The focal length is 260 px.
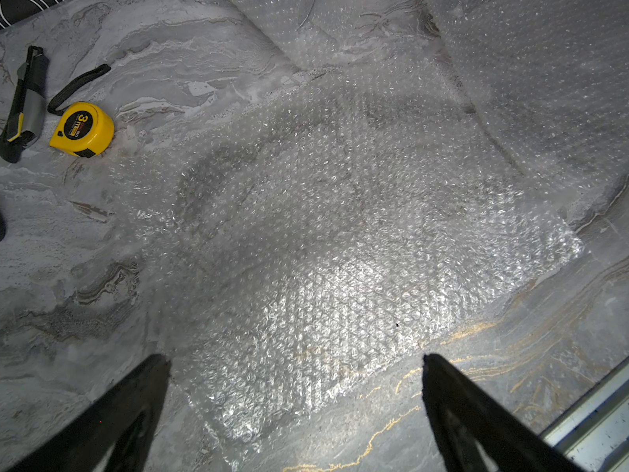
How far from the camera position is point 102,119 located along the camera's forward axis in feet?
0.925

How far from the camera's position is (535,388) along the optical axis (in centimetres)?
27.1

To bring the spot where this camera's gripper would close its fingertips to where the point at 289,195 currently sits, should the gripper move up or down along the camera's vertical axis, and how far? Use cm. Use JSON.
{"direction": "up", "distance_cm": 9.0}

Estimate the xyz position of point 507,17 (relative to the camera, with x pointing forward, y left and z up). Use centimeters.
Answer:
(35.8, -25.8, 27.3)

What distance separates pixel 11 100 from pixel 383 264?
0.500 meters

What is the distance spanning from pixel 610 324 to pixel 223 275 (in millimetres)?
394

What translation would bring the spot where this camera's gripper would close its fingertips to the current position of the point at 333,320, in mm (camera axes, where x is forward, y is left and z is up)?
(176, -24, -33)

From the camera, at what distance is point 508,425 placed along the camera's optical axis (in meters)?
0.070

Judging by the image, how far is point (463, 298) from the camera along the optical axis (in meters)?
0.283

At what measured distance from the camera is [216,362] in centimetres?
26.1

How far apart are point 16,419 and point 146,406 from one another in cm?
30.1

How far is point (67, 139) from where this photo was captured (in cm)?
27.5

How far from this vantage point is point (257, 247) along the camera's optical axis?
0.932 feet

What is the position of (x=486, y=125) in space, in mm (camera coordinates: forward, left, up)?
(324, -204, 124)

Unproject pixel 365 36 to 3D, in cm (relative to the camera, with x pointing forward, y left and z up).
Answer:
(34.4, -6.6, 24.7)

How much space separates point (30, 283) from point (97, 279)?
7.4 cm

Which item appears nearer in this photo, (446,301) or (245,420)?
(245,420)

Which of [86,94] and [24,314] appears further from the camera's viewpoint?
[86,94]

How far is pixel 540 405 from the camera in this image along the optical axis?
0.878 feet

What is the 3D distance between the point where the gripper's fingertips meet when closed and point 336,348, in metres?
0.182

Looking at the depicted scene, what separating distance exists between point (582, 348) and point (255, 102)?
1.397 ft

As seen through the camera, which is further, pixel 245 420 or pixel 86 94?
pixel 86 94

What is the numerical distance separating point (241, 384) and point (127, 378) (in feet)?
0.650

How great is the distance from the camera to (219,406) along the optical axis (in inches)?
9.99

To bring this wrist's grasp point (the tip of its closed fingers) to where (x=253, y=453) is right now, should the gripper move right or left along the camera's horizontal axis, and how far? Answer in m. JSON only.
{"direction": "left", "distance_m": 0.051}
